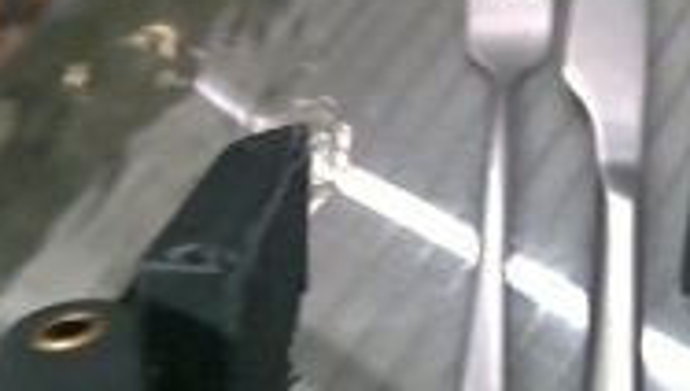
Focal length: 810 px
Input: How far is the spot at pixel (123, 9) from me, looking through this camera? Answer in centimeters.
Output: about 19.0 cm
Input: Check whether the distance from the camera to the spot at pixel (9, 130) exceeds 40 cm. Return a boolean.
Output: false
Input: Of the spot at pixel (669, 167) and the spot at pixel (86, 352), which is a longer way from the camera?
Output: the spot at pixel (669, 167)
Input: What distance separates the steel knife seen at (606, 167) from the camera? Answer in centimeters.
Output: about 19.4 cm
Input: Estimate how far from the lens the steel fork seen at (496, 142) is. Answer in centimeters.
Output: about 20.3 cm
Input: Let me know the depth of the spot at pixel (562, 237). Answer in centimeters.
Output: about 19.2 cm
